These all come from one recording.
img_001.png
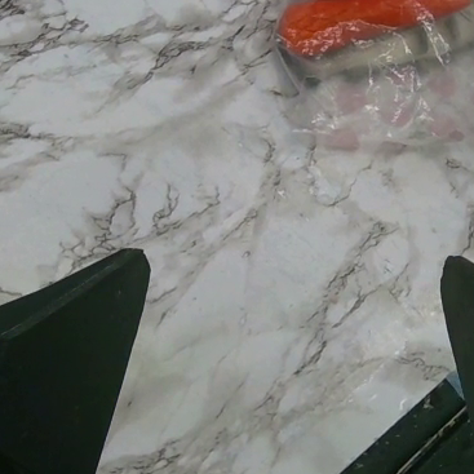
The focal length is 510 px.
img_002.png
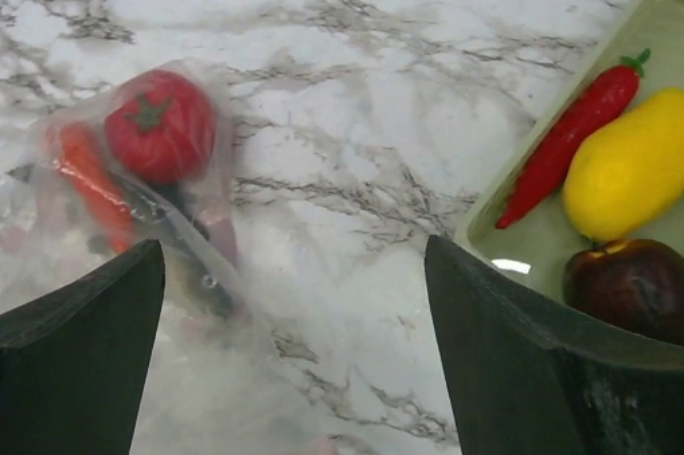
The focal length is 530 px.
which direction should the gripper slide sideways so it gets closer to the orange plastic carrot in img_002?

left

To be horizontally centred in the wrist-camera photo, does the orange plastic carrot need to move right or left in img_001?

left

